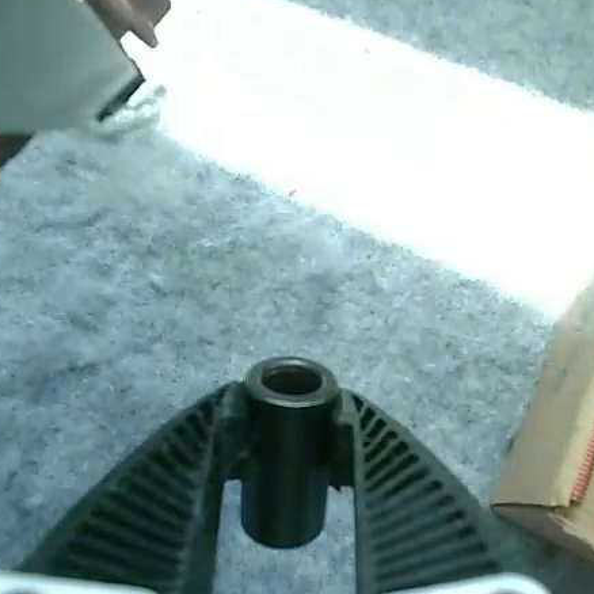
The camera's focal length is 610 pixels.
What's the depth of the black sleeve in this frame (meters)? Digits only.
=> 0.106
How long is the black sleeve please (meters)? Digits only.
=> 0.036
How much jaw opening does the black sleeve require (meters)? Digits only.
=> 0.015
